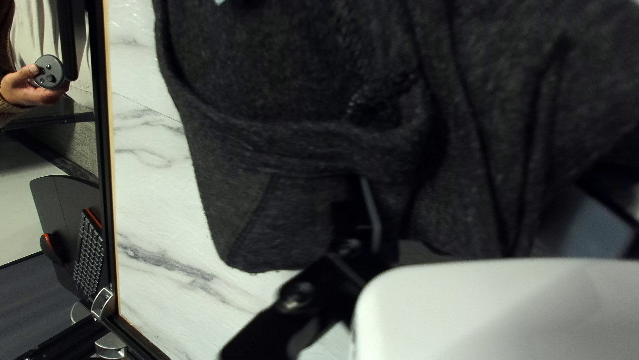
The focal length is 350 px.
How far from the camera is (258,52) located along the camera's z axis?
137mm

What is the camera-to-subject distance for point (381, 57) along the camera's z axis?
125mm

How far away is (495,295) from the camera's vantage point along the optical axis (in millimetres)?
72

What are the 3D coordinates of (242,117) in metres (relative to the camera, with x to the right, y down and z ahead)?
(-0.028, -0.027, 0.145)

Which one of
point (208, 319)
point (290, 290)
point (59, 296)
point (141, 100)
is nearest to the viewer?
point (290, 290)

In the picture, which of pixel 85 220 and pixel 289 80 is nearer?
pixel 289 80

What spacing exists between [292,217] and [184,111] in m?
0.07

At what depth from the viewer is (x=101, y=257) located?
78.5cm

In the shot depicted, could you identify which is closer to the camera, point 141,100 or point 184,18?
point 184,18

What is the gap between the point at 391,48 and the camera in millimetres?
124

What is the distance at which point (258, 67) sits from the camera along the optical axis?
0.14 m

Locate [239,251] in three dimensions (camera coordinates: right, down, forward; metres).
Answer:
(-0.033, 0.033, 0.167)

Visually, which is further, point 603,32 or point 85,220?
point 85,220

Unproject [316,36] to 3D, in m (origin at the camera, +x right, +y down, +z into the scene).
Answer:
(0.003, -0.054, 0.130)

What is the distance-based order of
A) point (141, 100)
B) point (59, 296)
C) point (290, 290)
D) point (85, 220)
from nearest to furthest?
point (290, 290), point (141, 100), point (85, 220), point (59, 296)

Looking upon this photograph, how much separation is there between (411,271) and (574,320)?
0.03 meters

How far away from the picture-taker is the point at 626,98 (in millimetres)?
106

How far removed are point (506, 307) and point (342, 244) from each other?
50 mm

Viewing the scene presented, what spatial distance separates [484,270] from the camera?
7.8 centimetres

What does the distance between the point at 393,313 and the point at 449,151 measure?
7.5 cm

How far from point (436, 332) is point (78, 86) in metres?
1.02

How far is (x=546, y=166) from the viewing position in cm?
11.8

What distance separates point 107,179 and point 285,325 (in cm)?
33.7
